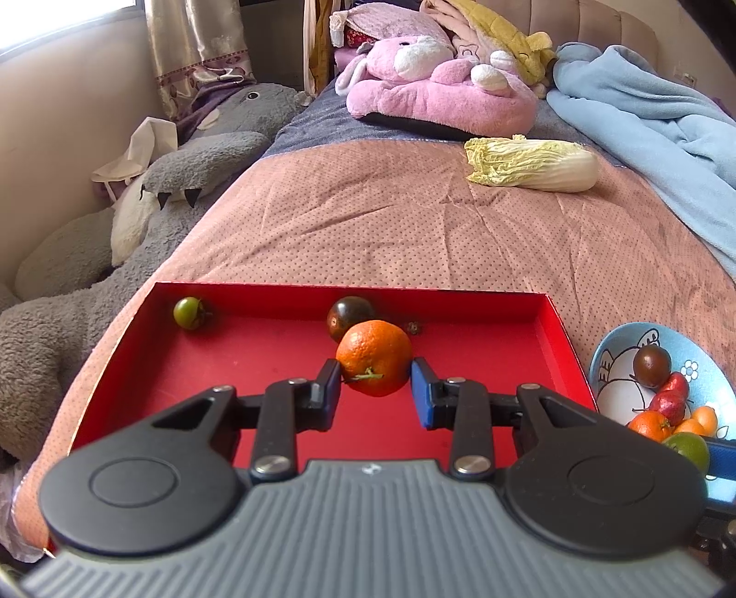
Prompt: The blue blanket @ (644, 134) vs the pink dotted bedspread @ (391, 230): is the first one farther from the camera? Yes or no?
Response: Yes.

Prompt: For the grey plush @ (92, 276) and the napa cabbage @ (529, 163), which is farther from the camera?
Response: The grey plush.

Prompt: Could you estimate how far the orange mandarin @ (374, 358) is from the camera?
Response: About 5.9 inches.

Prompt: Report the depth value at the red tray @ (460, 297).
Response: About 10.2 inches.

